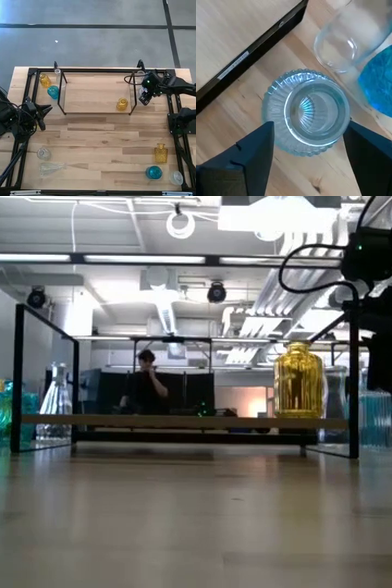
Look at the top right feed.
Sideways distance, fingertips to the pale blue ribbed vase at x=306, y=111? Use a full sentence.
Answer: The sideways correction needed to align the end effector with the pale blue ribbed vase at x=306, y=111 is 0.1 inches to the left.
